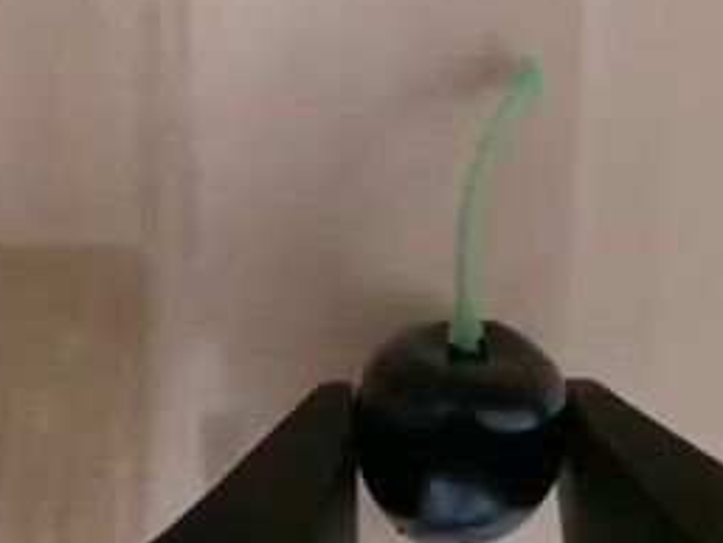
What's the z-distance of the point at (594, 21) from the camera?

Depth: 0.108 m.

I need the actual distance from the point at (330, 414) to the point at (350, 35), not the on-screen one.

Roughly 0.046 m in a straight line.

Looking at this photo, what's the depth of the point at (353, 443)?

It's 0.096 m away.

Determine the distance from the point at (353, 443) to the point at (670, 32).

Around 0.061 m, point to point.

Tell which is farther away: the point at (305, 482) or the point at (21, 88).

Probably the point at (21, 88).

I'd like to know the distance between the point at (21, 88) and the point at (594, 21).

About 0.071 m, straight-line.

